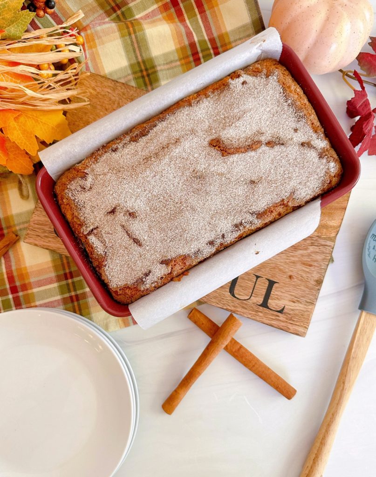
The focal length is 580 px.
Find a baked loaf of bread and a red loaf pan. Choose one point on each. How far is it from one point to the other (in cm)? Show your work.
Baked loaf of bread: at (198, 178), depth: about 48.1 cm
Red loaf pan: at (327, 197), depth: about 47.9 cm
Offset across the image: about 10.8 cm
Depth offset = 48.1 - 47.9 = 0.2 cm
Distance = sqrt(offset across the image^2 + depth offset^2) = sqrt(10.8^2 + 0.2^2) = 10.8 cm
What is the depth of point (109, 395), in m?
0.536
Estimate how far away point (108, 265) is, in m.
0.483
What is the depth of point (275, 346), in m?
0.567
